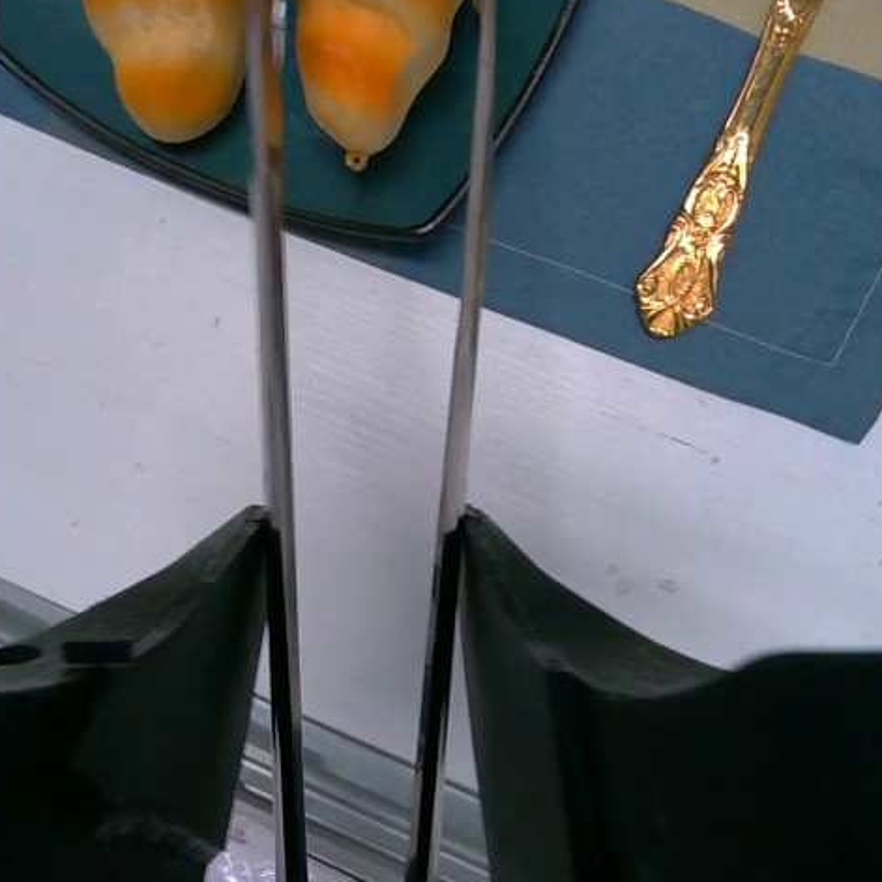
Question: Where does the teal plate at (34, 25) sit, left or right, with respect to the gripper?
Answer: Left, judging by the image.

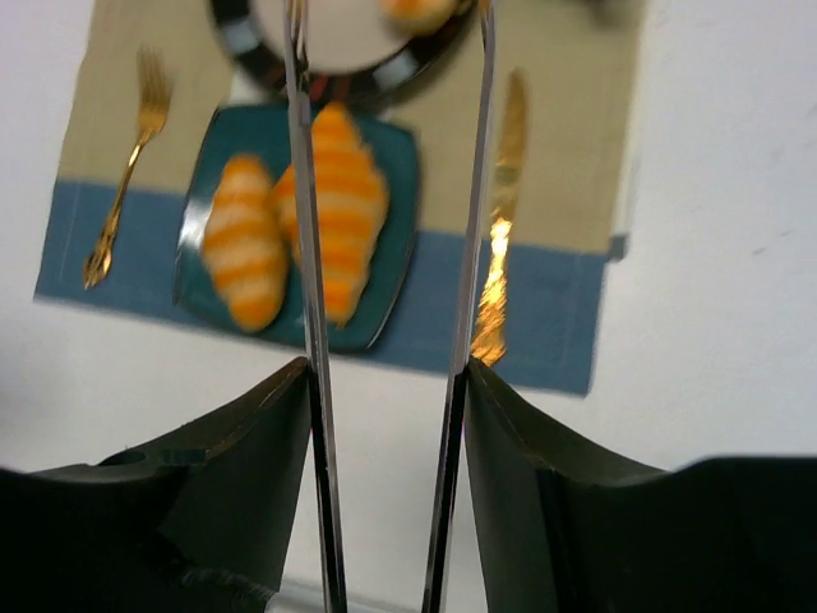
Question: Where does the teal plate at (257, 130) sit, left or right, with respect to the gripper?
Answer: Left, judging by the image.

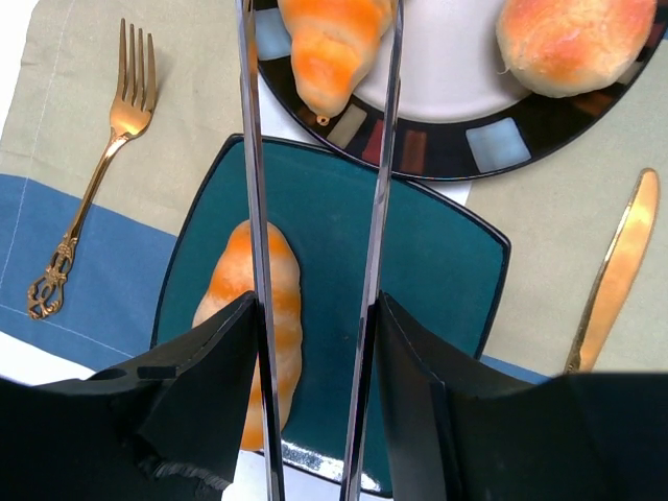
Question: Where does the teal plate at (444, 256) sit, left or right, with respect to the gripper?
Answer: Right, judging by the image.

